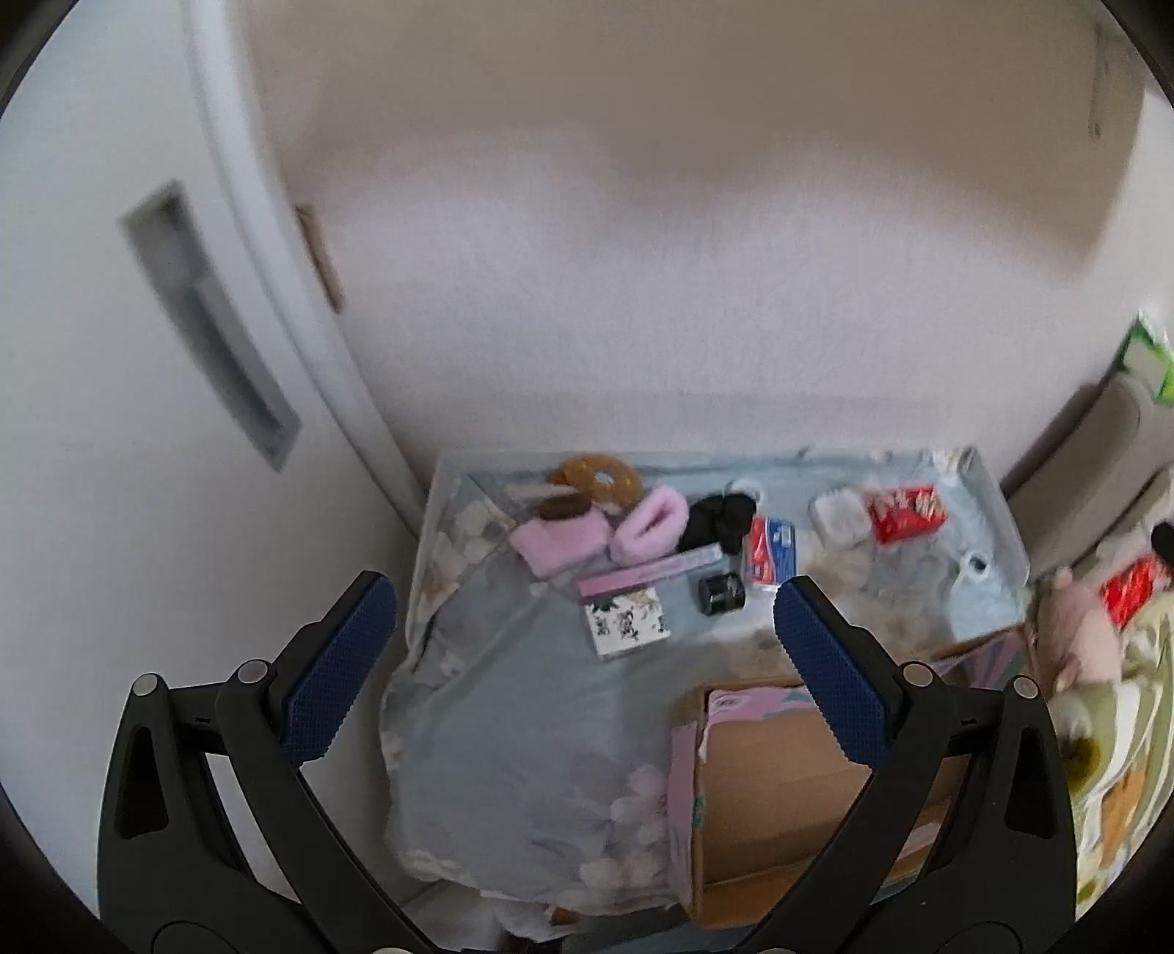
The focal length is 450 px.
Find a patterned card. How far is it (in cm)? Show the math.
Location: (624, 621)
Edge pixels: (591, 634), (662, 611)
Span in the image = √((662 − 591)² + (634 − 611)²) = 75 px
Actual span ≈ 6.4 cm
Depth = focal length × actual span / span in the image = 450 × 6.4 / 75 = 38.4 cm
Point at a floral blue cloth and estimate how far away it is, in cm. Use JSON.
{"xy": [513, 704], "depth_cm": 33.5}
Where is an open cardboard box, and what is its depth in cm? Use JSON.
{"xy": [777, 792], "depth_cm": 27.0}
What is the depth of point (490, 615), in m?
0.385
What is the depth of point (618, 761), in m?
0.307
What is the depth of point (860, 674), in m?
0.065
